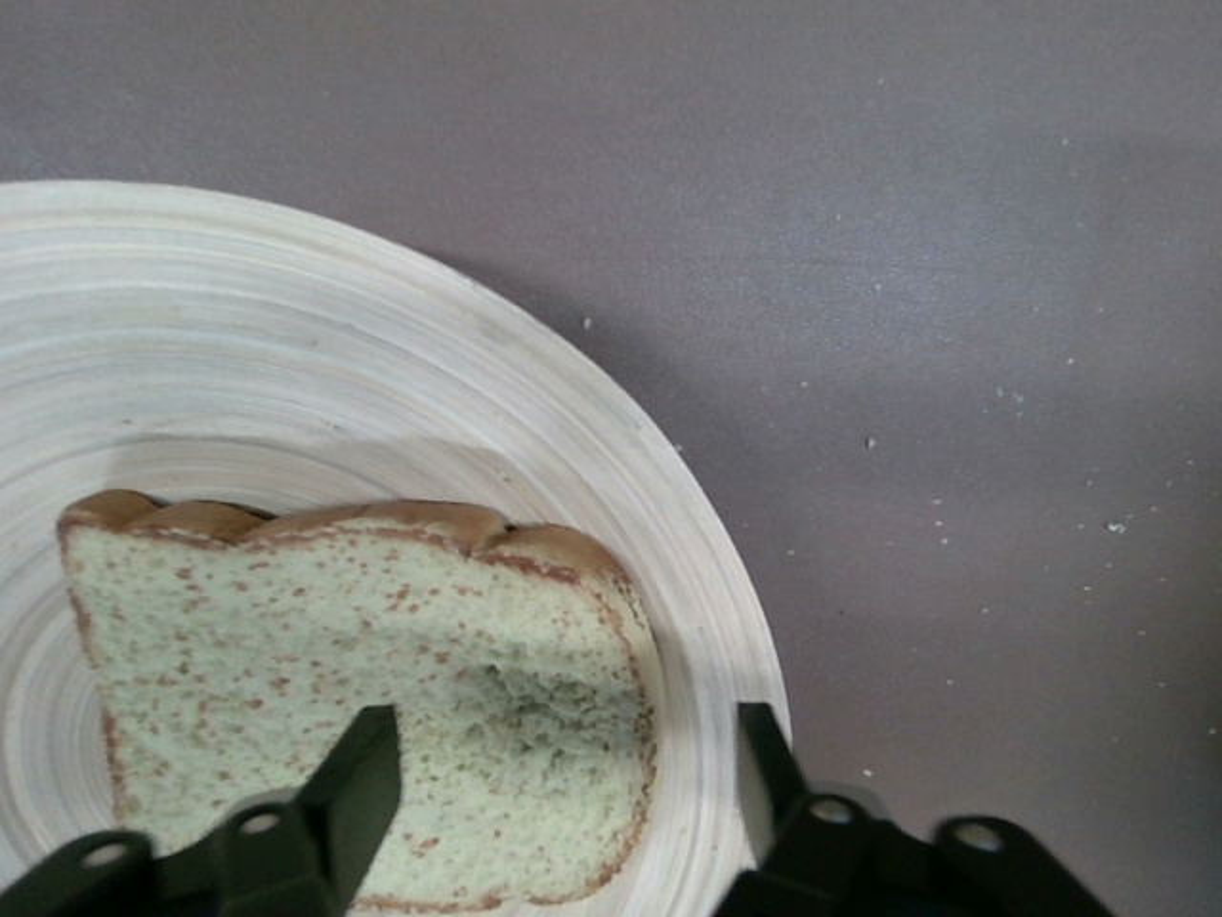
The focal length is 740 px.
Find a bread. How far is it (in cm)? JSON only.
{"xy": [239, 631], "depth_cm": 17.2}
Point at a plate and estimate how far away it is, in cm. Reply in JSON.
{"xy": [205, 344], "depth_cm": 16.8}
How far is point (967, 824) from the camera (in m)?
0.104
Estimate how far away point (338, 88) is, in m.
0.185
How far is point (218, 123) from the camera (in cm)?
18.4
